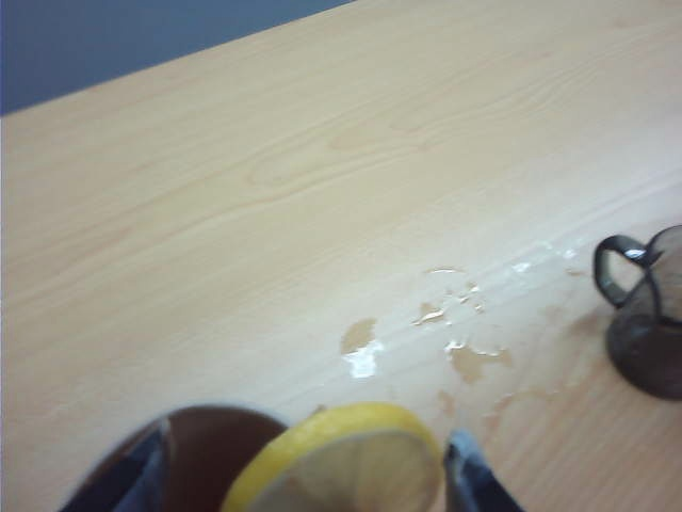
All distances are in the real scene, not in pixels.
**Question:** Let me check the distance from the spot at (508, 238) to the spot at (373, 233). Tell me briefly.
**Answer:** Just about 8.1 cm.

**Question:** Let me check the distance from the spot at (429, 24) to the spot at (335, 442). Tell me briefly.
**Answer:** Just about 44.9 cm.

**Question:** Let me check the distance from the spot at (420, 371) to the spot at (564, 43). Tell me briefly.
**Answer:** Just about 34.6 cm.

**Question:** How much further away from here is the spot at (429, 24) than the spot at (134, 131)? Answer in a sentence.
**Answer:** I'd say 8.7 cm.

**Question:** How far is the spot at (373, 233) from where the picture was taken? Answer in a sentence.
**Answer:** The camera is 29.7 cm from the spot at (373, 233).

**Question:** The spot at (335, 442) and the spot at (420, 371): which one is nearer to the camera? Tell me briefly.
**Answer:** Should be the spot at (335, 442).

